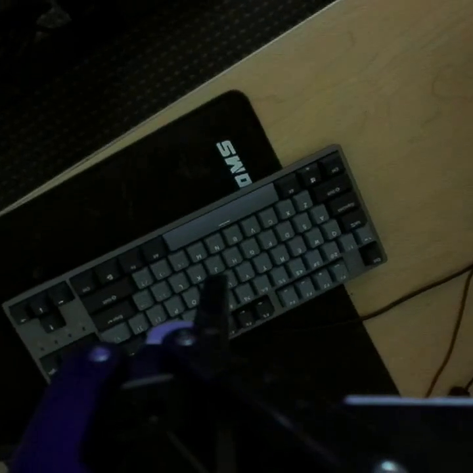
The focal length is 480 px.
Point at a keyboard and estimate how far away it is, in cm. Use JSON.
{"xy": [283, 237], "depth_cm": 47.2}
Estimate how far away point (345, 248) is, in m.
0.481
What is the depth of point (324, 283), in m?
0.483
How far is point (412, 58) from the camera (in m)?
0.491
